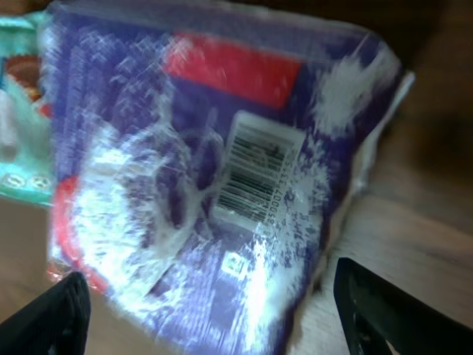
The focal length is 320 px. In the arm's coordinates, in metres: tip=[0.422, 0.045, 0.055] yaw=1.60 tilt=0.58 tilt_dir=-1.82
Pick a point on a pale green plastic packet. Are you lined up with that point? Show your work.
Pale green plastic packet: at (4, 167)
Where the gripper would land: (225, 269)
Error right in the image ≈ -0.160 m
Error up in the image ≈ 0.011 m
Image right, in the arm's axes = (cos(yaw), sin(yaw)) = (cos(1.60), sin(1.60)) = (-0.029, 1.000)
Image up, in the arm's axes = (-sin(yaw), cos(yaw)) = (-1.000, -0.029)
Move = error right * image right + error up * image up = -0.160 * (-0.029, 1.000) + 0.011 * (-1.000, -0.029) = (-0.006, -0.160) m
Goal = tip + move = (0.422, 0.045) + (-0.006, -0.160) = (0.416, -0.115) m
Length of the move = sqrt((-0.006)^2 + (-0.160)^2) = 0.160 m
Lined up (within 0.02 m)? 0.160 >= 0.02, so no
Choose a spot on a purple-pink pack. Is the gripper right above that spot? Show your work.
Purple-pink pack: at (226, 102)
Where the gripper would land: (225, 269)
Error right in the image ≈ -0.001 m
Error up in the image ≈ 0.055 m
Image right, in the arm's axes = (cos(yaw), sin(yaw)) = (cos(1.60), sin(1.60)) = (-0.029, 1.000)
Image up, in the arm's axes = (-sin(yaw), cos(yaw)) = (-1.000, -0.029)
Move = error right * image right + error up * image up = -0.001 * (-0.029, 1.000) + 0.055 * (-1.000, -0.029) = (-0.055, -0.003) m
Goal = tip + move = (0.422, 0.045) + (-0.055, -0.003) = (0.367, 0.042) m
Length of the move = sqrt((-0.055)^2 + (-0.003)^2) = 0.055 m
Lined up (within 0.02 m)? 0.055 >= 0.02, so no
